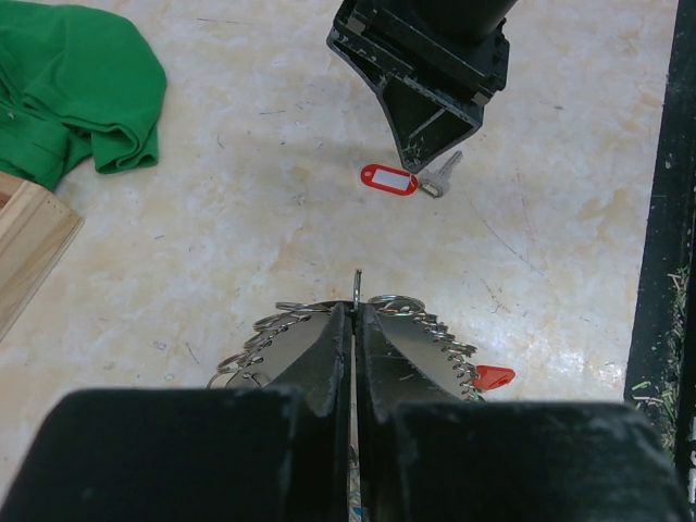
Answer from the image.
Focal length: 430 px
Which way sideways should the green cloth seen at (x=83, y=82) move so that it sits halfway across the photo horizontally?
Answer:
right
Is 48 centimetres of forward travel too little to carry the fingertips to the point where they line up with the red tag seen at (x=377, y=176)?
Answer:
nope
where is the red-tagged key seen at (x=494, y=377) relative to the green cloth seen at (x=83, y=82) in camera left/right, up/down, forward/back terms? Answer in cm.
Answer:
33.9 centimetres to the right, 23.9 centimetres down, 12.0 centimetres back
